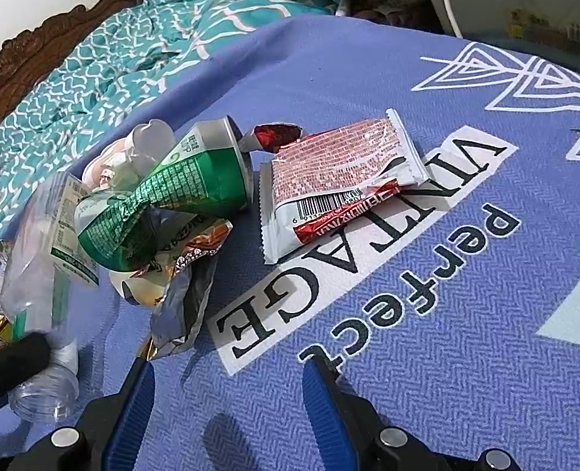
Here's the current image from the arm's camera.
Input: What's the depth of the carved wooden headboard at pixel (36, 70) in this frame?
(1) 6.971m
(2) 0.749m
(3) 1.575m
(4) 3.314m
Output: (3)
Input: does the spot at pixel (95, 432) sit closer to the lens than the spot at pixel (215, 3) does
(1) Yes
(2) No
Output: (1)
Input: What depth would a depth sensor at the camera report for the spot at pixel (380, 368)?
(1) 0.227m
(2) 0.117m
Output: (2)
